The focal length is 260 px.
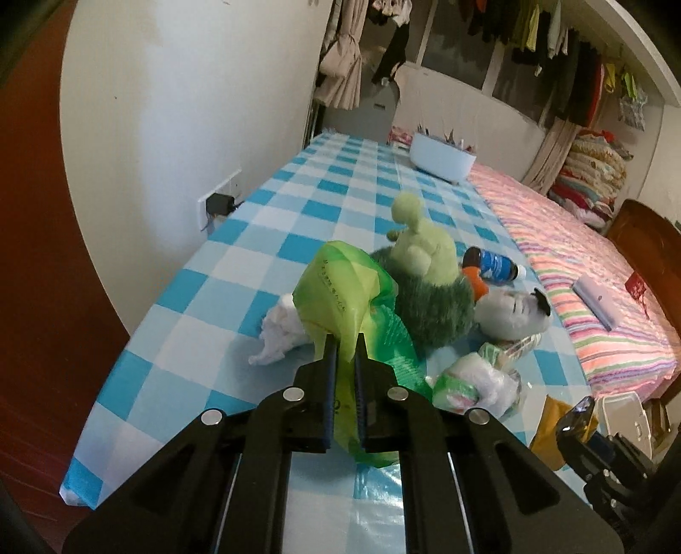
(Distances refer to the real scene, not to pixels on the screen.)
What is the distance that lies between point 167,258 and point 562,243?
3.722 ft

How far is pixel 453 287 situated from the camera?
0.20m

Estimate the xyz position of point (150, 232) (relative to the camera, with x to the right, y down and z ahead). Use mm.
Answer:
(-372, -94, 402)

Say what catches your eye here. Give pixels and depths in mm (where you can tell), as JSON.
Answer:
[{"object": "crumpled white tissue", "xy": [281, 333], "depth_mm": 193}, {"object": "dark bottle", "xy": [494, 264], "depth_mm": 331}, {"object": "green plush toy", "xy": [426, 277], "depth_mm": 193}, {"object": "wrapper", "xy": [553, 426]}, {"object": "white plush", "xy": [511, 311], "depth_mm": 208}, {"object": "table", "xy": [298, 200], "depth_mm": 411}]

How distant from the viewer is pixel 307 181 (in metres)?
0.48

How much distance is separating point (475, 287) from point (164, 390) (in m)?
0.33

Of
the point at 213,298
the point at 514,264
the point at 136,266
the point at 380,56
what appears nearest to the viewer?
the point at 213,298

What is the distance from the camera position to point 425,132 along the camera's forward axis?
0.66 m

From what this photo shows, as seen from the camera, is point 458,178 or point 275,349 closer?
point 275,349

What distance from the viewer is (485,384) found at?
0.14 meters

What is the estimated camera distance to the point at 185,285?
231 mm

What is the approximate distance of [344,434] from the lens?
11.7 cm

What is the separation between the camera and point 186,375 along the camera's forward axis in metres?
0.17

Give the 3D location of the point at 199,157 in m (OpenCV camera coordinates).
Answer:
(-0.333, -0.287, 0.499)

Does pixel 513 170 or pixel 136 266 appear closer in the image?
pixel 136 266

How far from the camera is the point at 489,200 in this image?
2.477 ft

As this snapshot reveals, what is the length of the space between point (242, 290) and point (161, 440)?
0.526 ft

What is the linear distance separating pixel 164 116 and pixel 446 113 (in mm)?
2632
